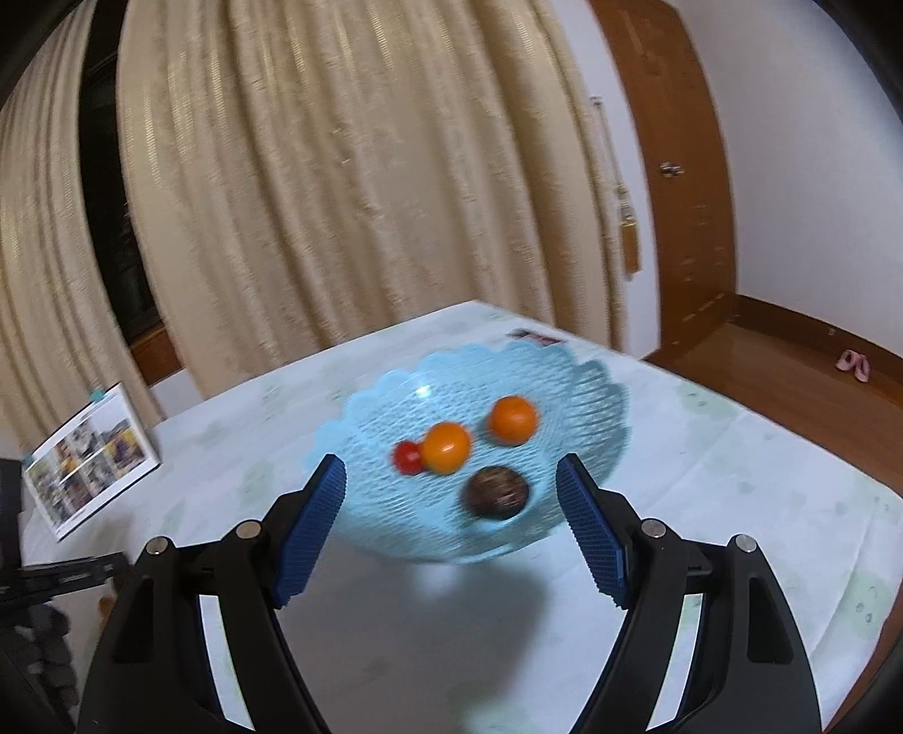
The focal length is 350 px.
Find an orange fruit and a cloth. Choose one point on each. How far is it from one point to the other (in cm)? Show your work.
Orange fruit: pixel (443, 449), depth ≈ 23.6 cm
Cloth: pixel (506, 643), depth ≈ 13.0 cm
Difference in the image plane ≈ 8.6 cm
Depth difference = 23.6 − 13.0 = 10.6 cm
Total distance = √(difference in the image plane² + depth difference²) = √(8.6² + 10.6²) = 13.6 cm
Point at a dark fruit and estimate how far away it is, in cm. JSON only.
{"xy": [496, 493], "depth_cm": 19.7}
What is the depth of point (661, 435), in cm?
22.3
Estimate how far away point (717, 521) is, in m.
0.14
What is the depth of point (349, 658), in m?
0.14
